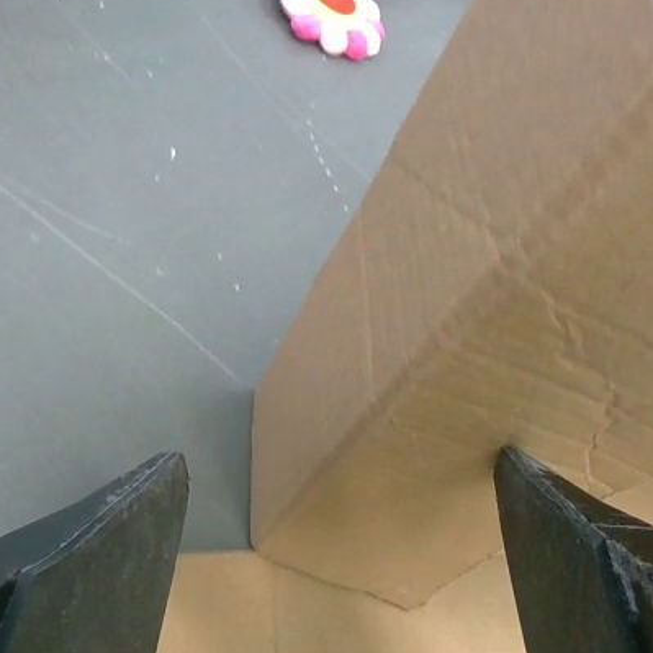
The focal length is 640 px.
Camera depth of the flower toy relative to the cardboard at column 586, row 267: farther.
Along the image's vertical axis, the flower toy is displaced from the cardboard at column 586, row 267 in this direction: up.
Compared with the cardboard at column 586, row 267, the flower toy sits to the left in the photo.
